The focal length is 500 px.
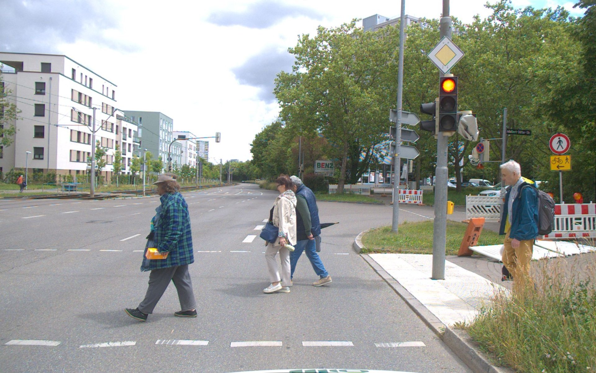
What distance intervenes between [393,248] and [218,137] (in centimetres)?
4352

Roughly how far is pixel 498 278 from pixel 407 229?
36.7 ft

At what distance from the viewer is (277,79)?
4511 cm

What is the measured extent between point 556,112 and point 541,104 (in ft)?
1.89

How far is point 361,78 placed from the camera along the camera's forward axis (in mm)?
50502

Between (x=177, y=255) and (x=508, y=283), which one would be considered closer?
(x=508, y=283)

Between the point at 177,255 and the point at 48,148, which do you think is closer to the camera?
the point at 177,255

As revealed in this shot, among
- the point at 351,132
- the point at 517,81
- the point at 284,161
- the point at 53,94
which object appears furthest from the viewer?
the point at 53,94

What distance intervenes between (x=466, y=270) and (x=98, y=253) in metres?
7.36

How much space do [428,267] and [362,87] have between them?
3957cm

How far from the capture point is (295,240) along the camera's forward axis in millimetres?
6955

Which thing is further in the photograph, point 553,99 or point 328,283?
point 553,99

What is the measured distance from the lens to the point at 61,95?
70.6m

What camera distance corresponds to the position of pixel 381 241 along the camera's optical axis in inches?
471

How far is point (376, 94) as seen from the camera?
42157 millimetres

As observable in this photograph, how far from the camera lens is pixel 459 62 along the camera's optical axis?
311 inches

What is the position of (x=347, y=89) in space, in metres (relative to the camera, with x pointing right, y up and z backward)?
(3.71, 7.48, -41.86)

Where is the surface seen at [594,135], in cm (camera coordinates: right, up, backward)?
(1162, 181, -1996)

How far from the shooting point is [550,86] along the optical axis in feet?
52.6

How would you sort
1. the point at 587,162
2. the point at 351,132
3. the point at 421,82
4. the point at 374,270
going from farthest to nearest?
the point at 351,132
the point at 421,82
the point at 587,162
the point at 374,270

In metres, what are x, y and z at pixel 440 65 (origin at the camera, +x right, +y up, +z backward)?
(2.19, 1.78, -7.94)

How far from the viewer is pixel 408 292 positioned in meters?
6.99

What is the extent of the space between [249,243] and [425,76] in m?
29.0
